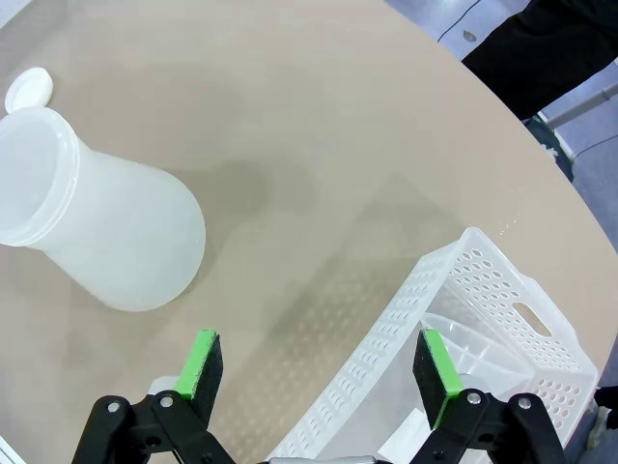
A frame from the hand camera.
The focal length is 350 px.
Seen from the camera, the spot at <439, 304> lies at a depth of 28.4 centimetres.
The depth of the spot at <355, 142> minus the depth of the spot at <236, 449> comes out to 5.2 centimetres.
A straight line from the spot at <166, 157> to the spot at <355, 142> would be 15.8 centimetres long.
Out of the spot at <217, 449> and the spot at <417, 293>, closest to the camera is the spot at <217, 449>.
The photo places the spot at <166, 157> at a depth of 25.9 centimetres.
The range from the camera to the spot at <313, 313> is 26.3 centimetres.
